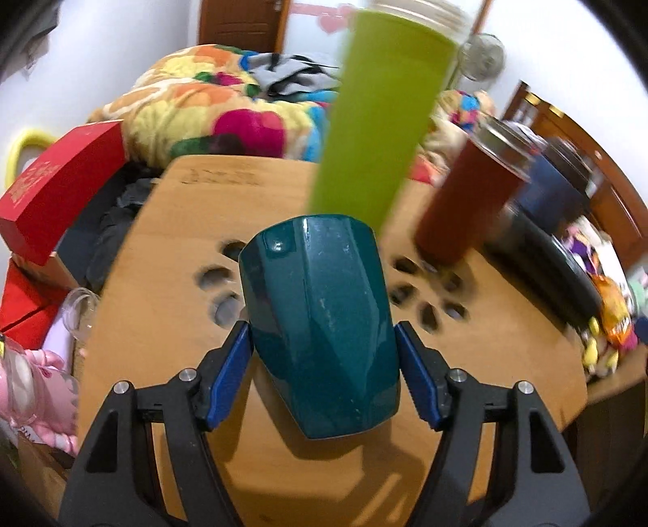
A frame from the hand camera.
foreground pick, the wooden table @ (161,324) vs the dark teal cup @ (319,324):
The dark teal cup
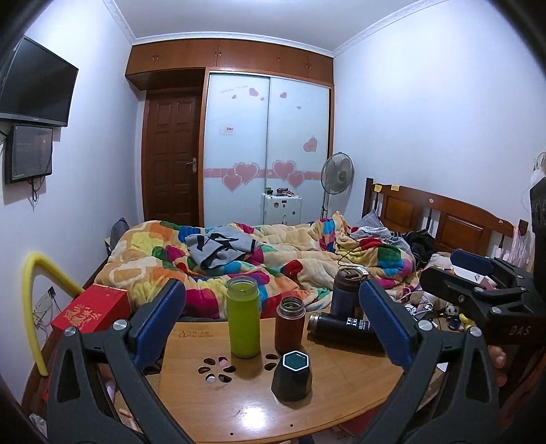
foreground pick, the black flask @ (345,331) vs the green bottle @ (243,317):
The green bottle
